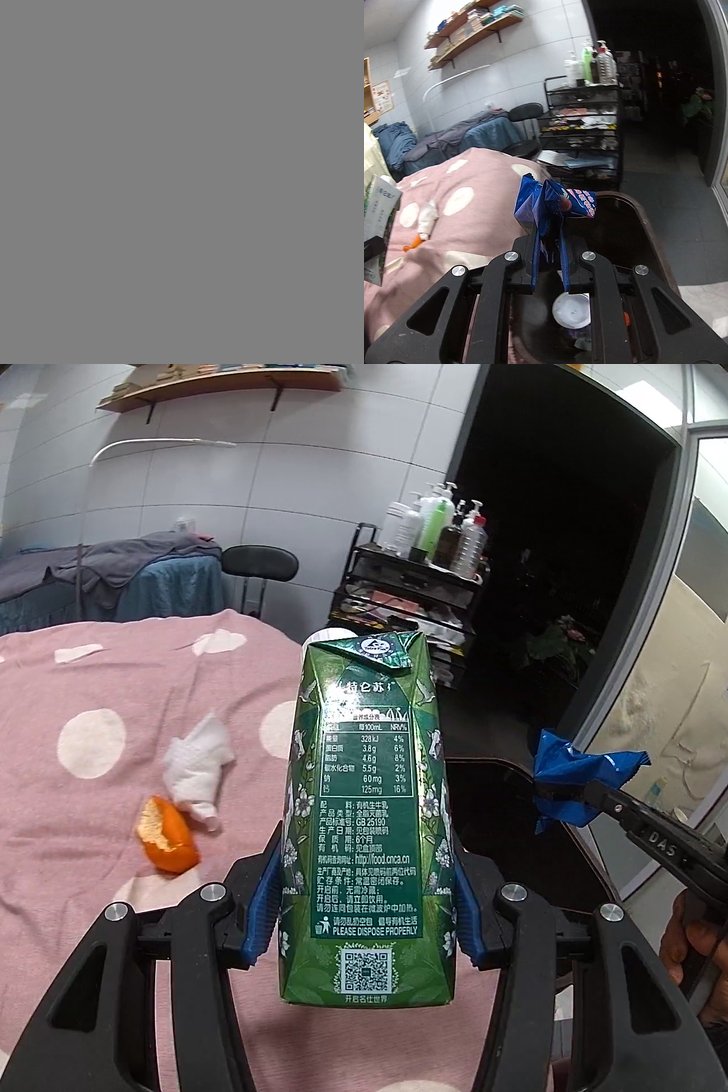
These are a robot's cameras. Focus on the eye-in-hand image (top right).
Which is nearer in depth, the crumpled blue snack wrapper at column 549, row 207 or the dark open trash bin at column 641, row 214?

crumpled blue snack wrapper

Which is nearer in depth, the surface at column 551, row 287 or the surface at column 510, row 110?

surface at column 551, row 287

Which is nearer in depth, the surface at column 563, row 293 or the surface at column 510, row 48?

surface at column 563, row 293

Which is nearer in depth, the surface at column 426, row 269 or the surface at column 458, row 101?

surface at column 426, row 269

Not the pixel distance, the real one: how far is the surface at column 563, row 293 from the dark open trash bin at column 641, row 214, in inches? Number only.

9.7

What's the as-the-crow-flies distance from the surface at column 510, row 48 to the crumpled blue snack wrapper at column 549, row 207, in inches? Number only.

59.7

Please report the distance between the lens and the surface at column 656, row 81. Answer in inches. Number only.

86.7

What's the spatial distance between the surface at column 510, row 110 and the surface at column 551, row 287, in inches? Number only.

56.9

